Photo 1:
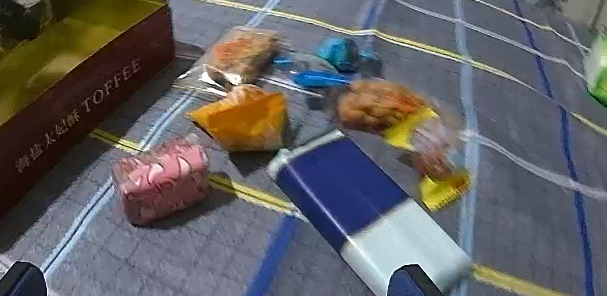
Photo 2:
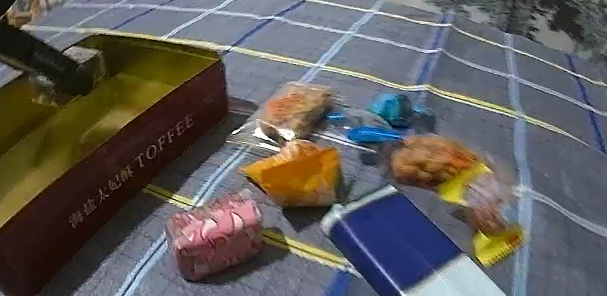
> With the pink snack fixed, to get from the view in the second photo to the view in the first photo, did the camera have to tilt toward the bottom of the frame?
yes
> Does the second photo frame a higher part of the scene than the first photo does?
yes
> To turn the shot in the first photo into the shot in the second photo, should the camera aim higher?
yes
